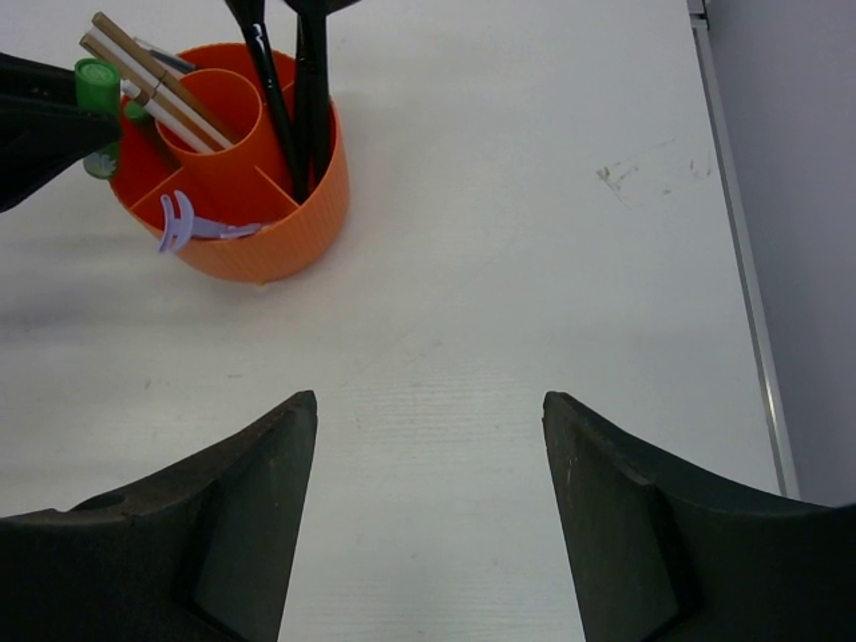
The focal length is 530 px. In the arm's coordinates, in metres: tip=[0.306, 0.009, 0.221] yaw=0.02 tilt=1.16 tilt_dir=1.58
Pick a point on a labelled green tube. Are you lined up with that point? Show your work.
Labelled green tube: at (96, 76)
Where the gripper would land if lowered straight down: (422, 463)
Error right in the picture ~ -0.163 m
Error up in the picture ~ 0.178 m
Picture right, in the arm's axes = (cos(yaw), sin(yaw)) = (cos(0.02), sin(0.02)) = (1.000, 0.020)
Picture up, in the arm's axes = (-sin(yaw), cos(yaw)) = (-0.020, 1.000)
Move = error right * picture right + error up * picture up = -0.163 * (1.000, 0.020) + 0.178 * (-0.020, 1.000) = (-0.167, 0.175) m
Target = tip + move = (0.306, 0.009) + (-0.167, 0.175) = (0.139, 0.184) m
Length of the move = sqrt((-0.167)**2 + 0.175**2) = 0.242 m
Lined up (within 0.02 m)? 0.242 >= 0.02, so no
